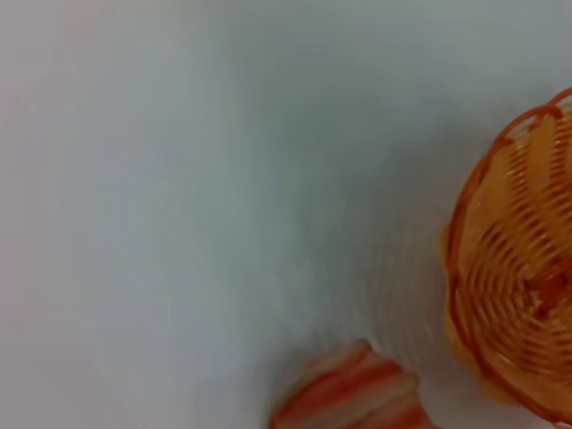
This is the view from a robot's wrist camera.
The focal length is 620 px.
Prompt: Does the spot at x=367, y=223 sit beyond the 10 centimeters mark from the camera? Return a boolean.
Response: True

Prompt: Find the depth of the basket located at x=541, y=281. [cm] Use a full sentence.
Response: The depth at the basket located at x=541, y=281 is 27.1 centimeters.

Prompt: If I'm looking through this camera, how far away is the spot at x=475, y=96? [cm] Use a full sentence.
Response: Seen from the camera, the spot at x=475, y=96 lies at a depth of 31.1 centimeters.

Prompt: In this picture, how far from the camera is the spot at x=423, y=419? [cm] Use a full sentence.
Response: From the lens, the spot at x=423, y=419 is about 21.6 centimeters away.

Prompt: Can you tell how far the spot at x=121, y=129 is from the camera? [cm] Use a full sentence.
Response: The distance from the camera to the spot at x=121, y=129 comes out to 25.0 centimeters.

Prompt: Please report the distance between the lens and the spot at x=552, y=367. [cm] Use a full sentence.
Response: The spot at x=552, y=367 has a depth from the camera of 25.9 centimeters.

